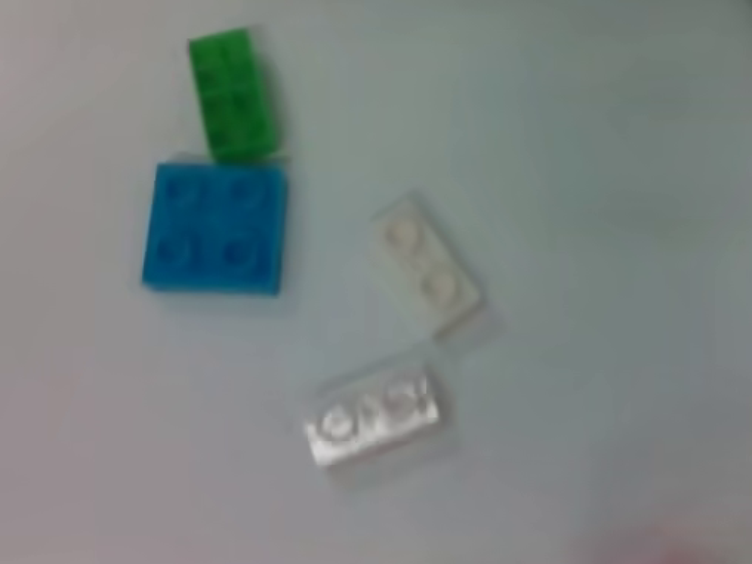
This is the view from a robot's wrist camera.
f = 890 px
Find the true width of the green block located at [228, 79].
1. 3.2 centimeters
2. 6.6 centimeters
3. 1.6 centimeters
3. 1.6 centimeters
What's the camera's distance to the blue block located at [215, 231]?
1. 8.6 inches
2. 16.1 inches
1. 8.6 inches
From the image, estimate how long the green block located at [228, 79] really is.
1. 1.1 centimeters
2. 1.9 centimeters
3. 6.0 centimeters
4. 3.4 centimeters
4. 3.4 centimeters
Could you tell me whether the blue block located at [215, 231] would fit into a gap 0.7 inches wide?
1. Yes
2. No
2. No
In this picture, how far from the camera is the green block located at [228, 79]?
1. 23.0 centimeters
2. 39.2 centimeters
1. 23.0 centimeters
